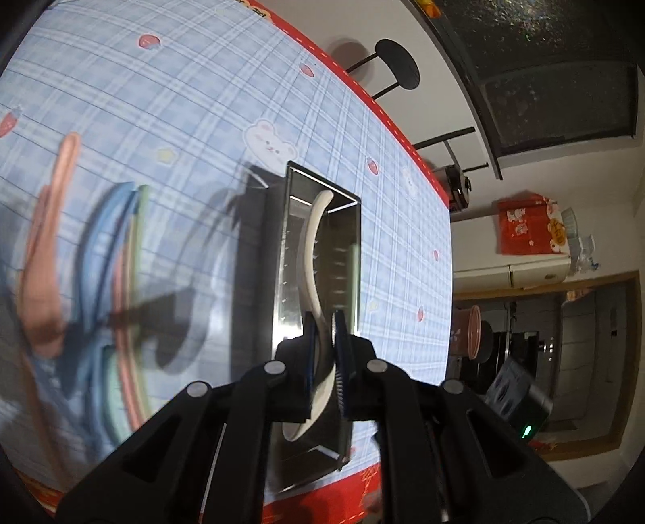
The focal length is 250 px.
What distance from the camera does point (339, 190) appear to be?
0.761 feet

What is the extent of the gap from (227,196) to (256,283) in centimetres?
7.7

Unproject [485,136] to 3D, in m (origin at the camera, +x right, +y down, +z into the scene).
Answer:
(0.967, -0.725, 1.099)

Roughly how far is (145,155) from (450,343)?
1192mm

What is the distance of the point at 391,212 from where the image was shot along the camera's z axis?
0.386 meters

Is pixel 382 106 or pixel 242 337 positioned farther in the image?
pixel 382 106

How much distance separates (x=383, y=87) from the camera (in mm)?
976

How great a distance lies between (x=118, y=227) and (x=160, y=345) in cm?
8.7

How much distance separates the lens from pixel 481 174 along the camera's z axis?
1415 mm

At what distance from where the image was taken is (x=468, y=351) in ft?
3.002

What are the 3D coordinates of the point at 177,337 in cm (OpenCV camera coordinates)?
(-10.4, 5.6, 14.9)

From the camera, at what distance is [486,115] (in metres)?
1.063

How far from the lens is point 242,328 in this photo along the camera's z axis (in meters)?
0.189

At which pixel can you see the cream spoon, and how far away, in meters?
[308, 257], 0.131 meters

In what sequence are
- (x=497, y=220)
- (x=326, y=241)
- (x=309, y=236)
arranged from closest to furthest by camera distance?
(x=309, y=236) < (x=326, y=241) < (x=497, y=220)

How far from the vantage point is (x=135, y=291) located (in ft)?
0.431

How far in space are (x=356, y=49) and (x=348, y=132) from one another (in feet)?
2.977

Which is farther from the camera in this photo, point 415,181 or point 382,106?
point 382,106
